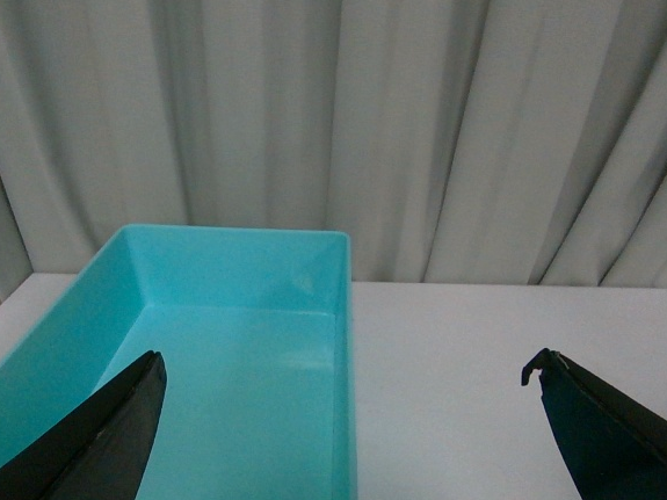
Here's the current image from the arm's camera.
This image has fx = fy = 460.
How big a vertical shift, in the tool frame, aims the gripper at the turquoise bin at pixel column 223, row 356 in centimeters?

Offset is 24.7 cm down.

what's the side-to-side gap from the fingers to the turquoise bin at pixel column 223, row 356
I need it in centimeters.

8.7 cm left to line up with the turquoise bin at pixel column 223, row 356.

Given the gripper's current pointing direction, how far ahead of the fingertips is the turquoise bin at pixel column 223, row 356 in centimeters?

Approx. 27.3 cm.

